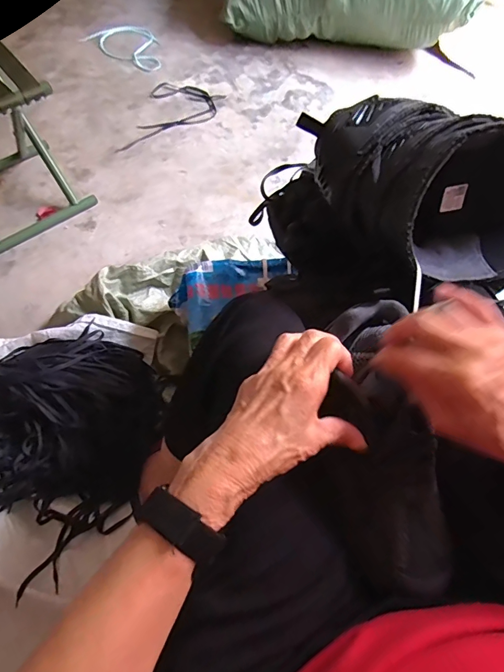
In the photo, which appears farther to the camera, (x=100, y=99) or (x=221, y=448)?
(x=100, y=99)

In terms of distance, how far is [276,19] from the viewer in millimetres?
1332

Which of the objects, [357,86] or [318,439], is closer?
[318,439]

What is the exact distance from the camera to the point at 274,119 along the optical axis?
1263 mm

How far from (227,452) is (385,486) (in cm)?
14.0

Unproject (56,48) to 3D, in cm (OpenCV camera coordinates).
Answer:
(-61.8, -90.8, 134.9)

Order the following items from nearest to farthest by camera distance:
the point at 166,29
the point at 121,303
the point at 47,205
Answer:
the point at 121,303
the point at 47,205
the point at 166,29

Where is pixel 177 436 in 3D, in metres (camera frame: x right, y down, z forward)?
(-0.131, 0.179, 0.713)

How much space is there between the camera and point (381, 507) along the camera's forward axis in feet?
1.05

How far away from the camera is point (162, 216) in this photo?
1055 mm

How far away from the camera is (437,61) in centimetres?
141.0

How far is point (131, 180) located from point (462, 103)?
4.018ft

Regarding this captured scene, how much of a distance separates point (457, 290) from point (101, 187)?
1011 mm

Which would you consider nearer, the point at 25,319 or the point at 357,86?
the point at 25,319

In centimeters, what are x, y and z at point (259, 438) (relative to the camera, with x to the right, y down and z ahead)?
(0.5, 6.9, 27.0)

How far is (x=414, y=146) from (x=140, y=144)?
982 millimetres

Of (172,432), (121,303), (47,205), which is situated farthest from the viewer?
(47,205)

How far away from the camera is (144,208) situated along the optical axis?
1.07 meters

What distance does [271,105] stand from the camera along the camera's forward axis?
1282 mm

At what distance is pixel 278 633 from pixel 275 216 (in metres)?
0.48

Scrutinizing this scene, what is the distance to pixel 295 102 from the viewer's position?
4.240 ft

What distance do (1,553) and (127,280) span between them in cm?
51.4

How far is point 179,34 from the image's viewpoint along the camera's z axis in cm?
141.9
